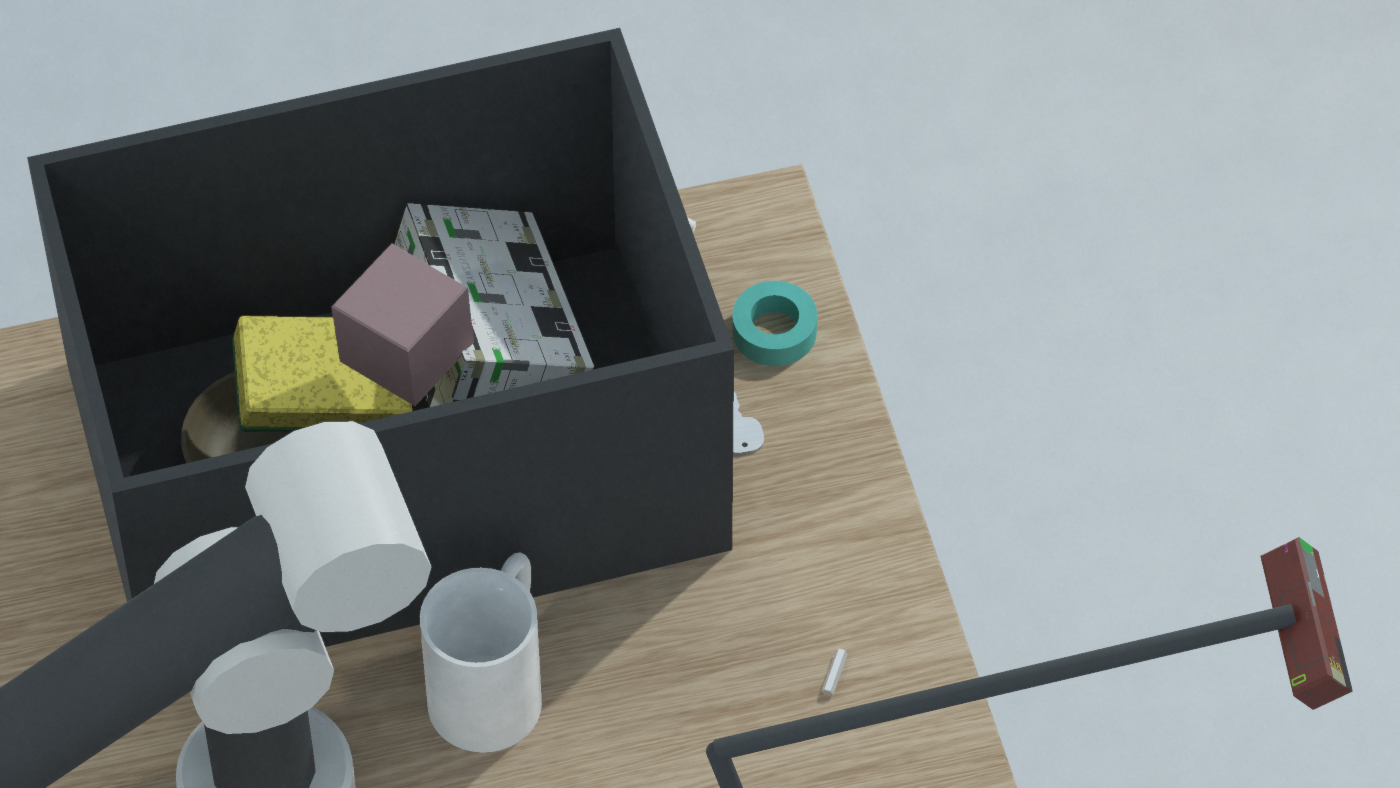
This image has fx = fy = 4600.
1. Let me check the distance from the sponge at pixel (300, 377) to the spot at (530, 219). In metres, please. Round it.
0.2
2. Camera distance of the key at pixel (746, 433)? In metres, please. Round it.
3.0
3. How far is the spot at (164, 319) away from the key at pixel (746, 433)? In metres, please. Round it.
0.4
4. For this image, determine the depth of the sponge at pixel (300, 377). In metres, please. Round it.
2.9
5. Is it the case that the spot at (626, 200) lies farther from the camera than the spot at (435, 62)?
no
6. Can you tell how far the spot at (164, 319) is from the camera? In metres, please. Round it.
3.0
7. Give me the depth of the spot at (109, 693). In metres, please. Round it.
2.6
